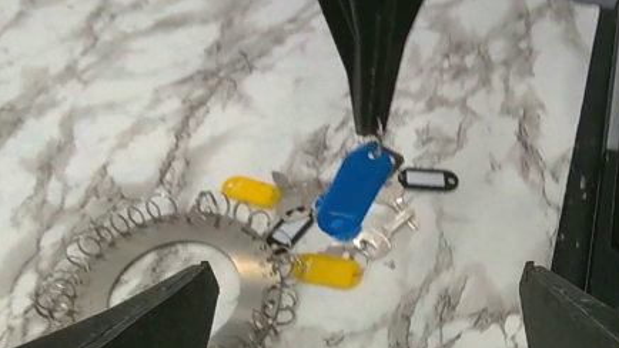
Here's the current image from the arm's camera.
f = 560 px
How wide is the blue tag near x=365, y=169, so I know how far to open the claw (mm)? About 19 mm.
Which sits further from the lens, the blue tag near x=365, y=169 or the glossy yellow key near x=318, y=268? The glossy yellow key.
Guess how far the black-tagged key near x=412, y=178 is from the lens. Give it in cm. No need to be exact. About 44 cm.
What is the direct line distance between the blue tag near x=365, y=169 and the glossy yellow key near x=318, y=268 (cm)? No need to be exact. About 17 cm.
